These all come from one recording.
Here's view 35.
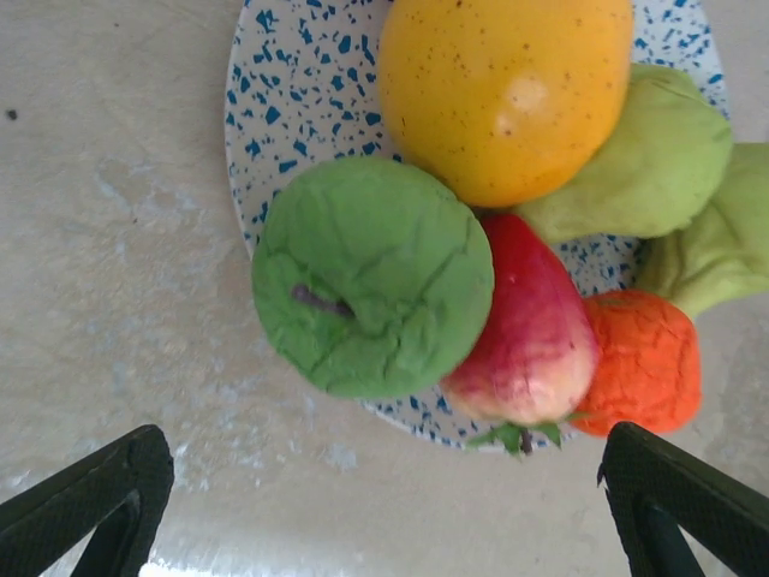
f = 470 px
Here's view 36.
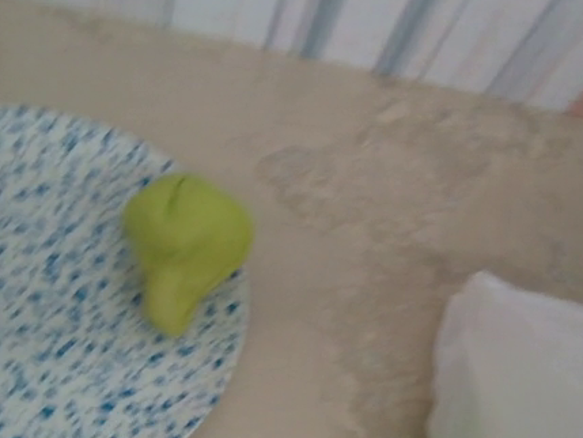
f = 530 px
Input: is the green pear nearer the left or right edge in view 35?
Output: right
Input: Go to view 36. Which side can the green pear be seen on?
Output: left
